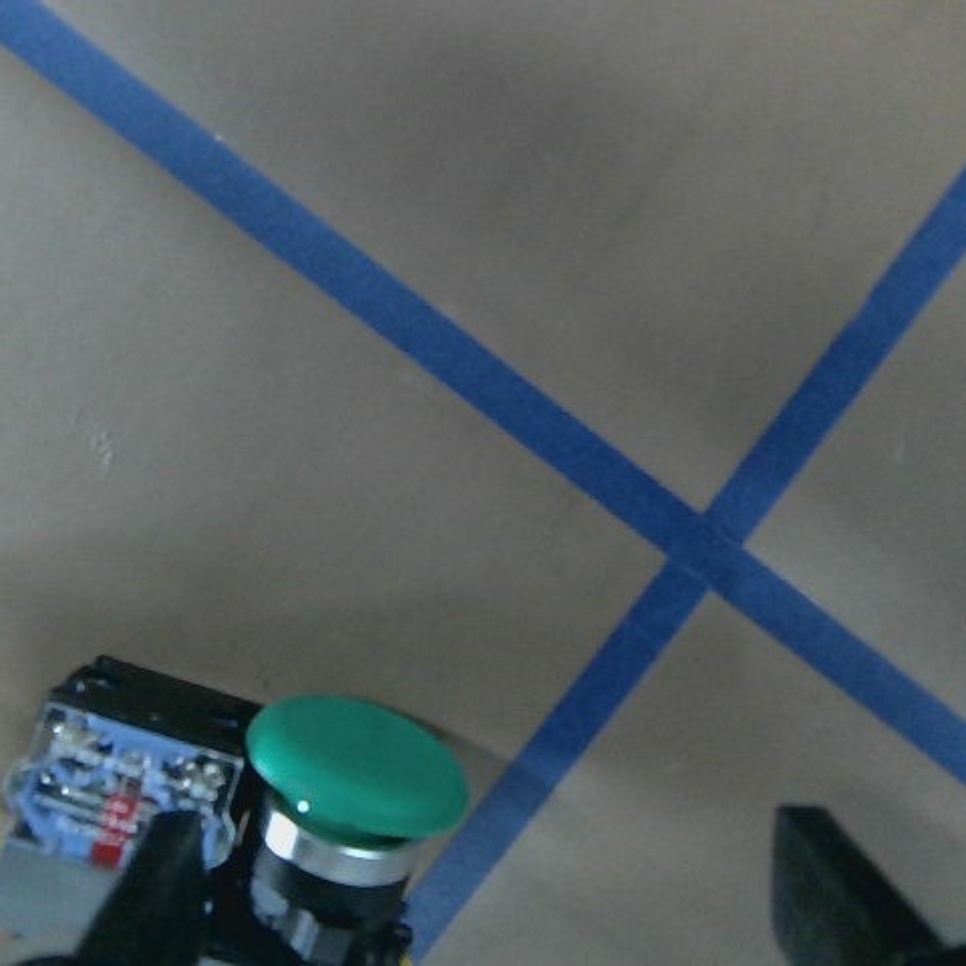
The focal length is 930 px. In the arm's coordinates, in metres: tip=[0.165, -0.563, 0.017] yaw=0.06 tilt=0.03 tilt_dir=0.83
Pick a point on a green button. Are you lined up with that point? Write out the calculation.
Green button: pixel (355, 775)
Spot straight below the gripper: (483, 781)
Gap right in the image ≈ -0.023 m
Gap up in the image ≈ 0.014 m
Image right, in the arm's axes = (cos(yaw), sin(yaw)) = (cos(0.06), sin(0.06)) = (0.998, 0.060)
Image up, in the arm's axes = (-sin(yaw), cos(yaw)) = (-0.060, 0.998)
Move = gap right · image right + gap up · image up = -0.023 · (0.998, 0.060) + 0.014 · (-0.060, 0.998) = (-0.024, 0.013) m
Target = tip + move = (0.165, -0.563) + (-0.024, 0.013) = (0.141, -0.550) m
Length of the move = √((-0.024)² + 0.013²) = 0.027 m
Lined up (within 0.02 m)? 0.027 ≥ 0.02, so no
